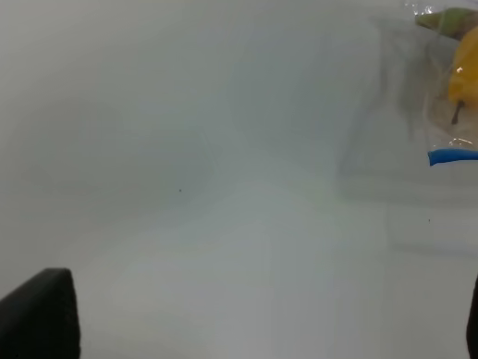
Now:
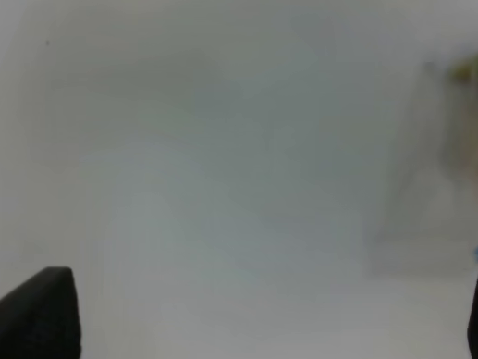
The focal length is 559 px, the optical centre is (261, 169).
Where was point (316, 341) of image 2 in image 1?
[250, 184]
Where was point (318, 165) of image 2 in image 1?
[281, 64]
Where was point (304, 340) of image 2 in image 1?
[240, 182]
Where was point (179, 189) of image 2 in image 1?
[153, 59]
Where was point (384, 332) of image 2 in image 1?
[311, 187]
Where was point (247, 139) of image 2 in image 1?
[223, 35]
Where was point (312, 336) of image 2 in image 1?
[248, 180]
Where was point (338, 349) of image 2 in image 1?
[269, 192]
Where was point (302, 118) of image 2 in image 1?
[274, 30]
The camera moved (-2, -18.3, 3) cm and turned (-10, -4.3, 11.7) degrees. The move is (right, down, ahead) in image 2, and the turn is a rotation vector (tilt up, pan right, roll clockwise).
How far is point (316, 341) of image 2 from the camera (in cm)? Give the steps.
Same point in image 1: (250, 184)
Lens distortion: small
Without the rotation = (250, 184) rotated by (10, 4.3, -11.7) degrees = (285, 84)
Parallax in y = 84 - 341 = -257 px
Pixels from centre = 84 - 169 = -85 px
Depth = (focal length * move down - pixels from centre * move ahead) / parallax = (559 * (-18.3) - (-85) * 3) / (-257) = (-10229.7 - (-255)) / (-257) = -9974.7 / (-257) = 38.8 cm
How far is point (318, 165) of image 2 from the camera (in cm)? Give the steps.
Same point in image 1: (281, 64)
Lens distortion: small
Without the rotation = (281, 64) rotated by (10, 4.3, -11.7) degrees = (292, -48)
Parallax in y = -48 - 165 = -213 px
Pixels from centre = -48 - 169 = -217 px
Depth = (focal length * move down - pixels from centre * move ahead) / parallax = (559 * (-18.3) - (-217) * 3) / (-213) = (-10229.7 - (-651)) / (-213) = -9578.7 / (-213) = 45.0 cm
